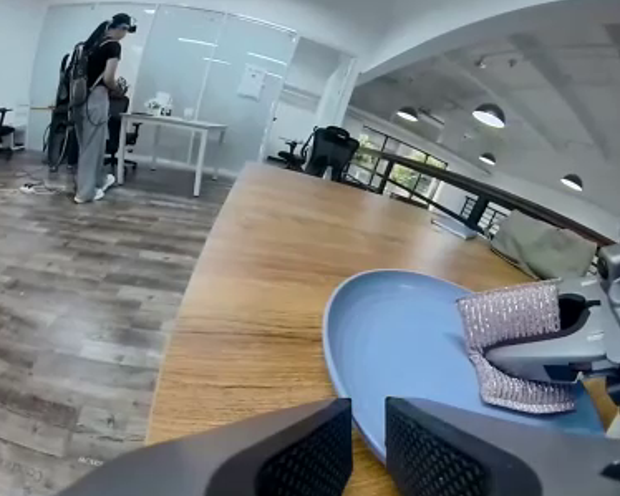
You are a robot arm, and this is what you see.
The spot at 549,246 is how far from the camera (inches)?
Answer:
About 20.8 inches from the camera.
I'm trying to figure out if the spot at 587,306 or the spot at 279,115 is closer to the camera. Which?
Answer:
The spot at 587,306 is closer.
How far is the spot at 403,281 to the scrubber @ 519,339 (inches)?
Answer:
Straight line: 5.2 inches.
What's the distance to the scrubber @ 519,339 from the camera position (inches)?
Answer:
5.5 inches.
